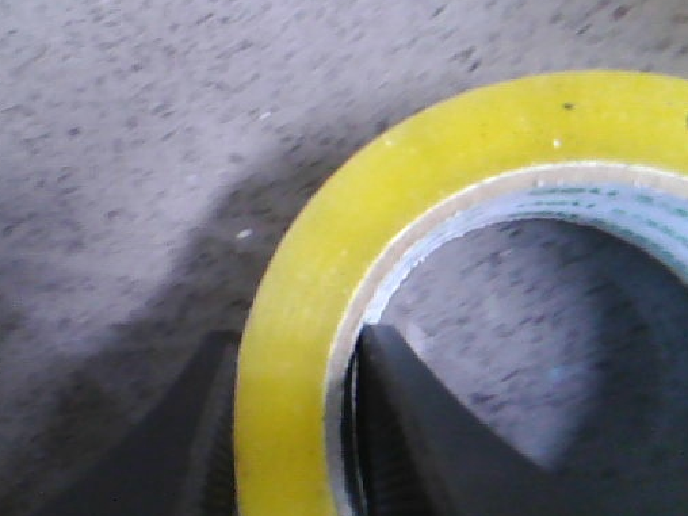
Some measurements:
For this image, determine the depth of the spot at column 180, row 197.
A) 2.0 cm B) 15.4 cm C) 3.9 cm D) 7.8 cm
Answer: B) 15.4 cm
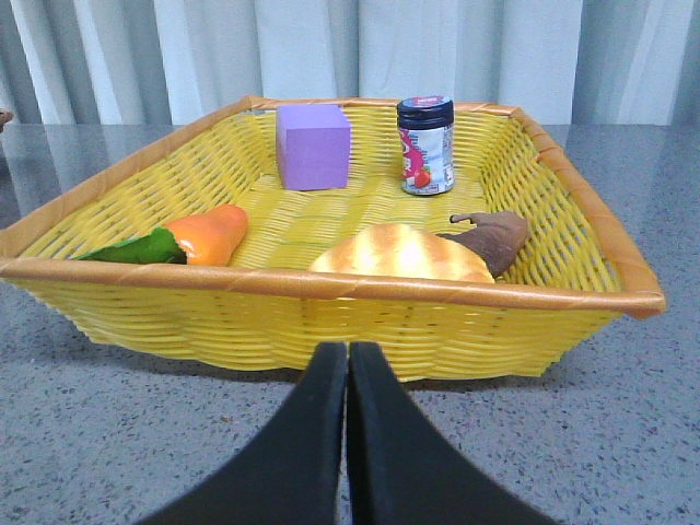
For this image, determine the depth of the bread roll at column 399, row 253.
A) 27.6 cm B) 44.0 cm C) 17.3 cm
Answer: A) 27.6 cm
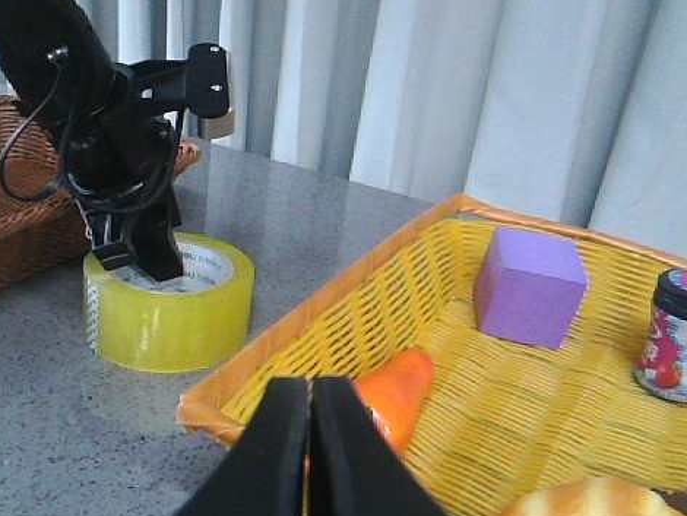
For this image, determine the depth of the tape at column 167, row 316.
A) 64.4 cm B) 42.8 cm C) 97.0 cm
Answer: B) 42.8 cm
